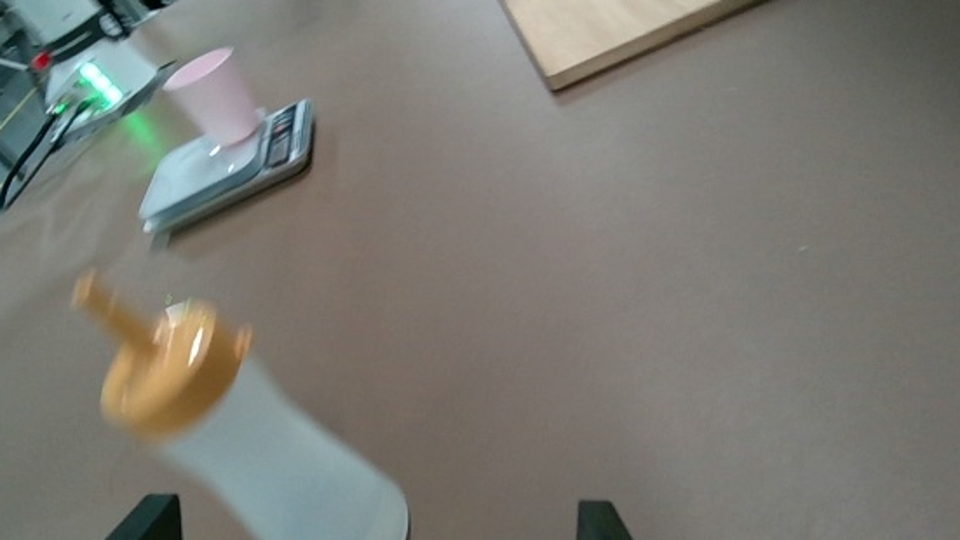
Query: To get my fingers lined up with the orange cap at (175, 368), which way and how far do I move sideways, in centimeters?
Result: Maybe 8.3cm left.
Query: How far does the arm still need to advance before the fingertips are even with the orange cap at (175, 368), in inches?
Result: It's 3.5in.
